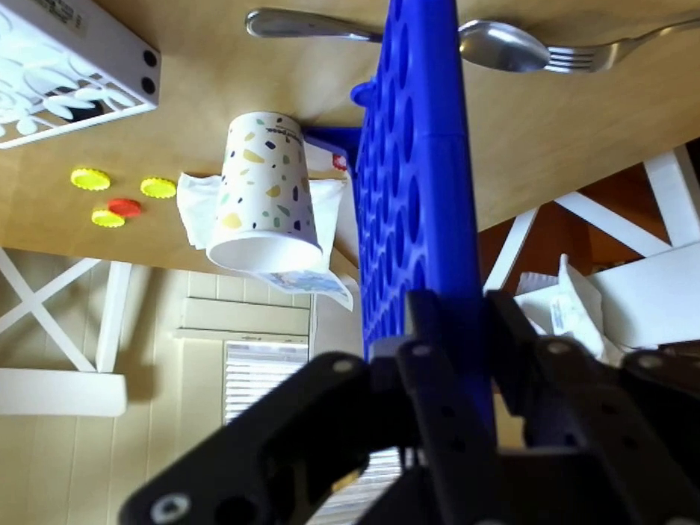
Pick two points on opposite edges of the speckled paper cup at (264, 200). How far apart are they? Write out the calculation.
Physical span ≈ 13.0 cm
Opposite edges: (264, 112), (264, 272)
Apparent span = 272 - 112 = 160 px
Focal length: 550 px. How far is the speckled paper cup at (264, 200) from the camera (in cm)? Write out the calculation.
Distance from the camera = focal length × physical span / apparent span = 550 × 13.0 / 160 = 44.7 cm
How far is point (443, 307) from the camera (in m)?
0.155
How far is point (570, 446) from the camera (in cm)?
10.1
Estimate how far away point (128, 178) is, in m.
0.522
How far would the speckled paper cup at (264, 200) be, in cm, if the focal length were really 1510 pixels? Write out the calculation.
Distance from the camera = focal length × physical span / apparent span = 1510 × 13.0 / 160 = 122.7 cm
